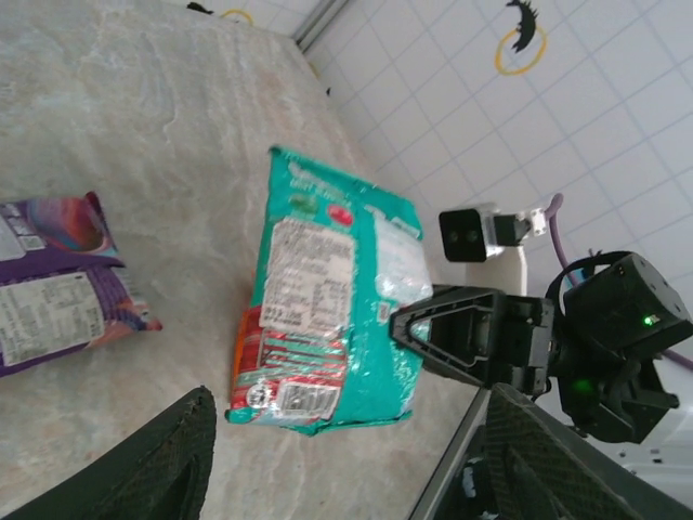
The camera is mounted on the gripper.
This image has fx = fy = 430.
**If the hand keeps moving straight where it points, how far until the fingertips are level with the packet @ 325,314?
A. 16 inches B. 5 inches C. 29 inches D. 9 inches**
B

**If you want to line up with the packet @ 325,314, is it a left or a right move?
A. left B. right**
A

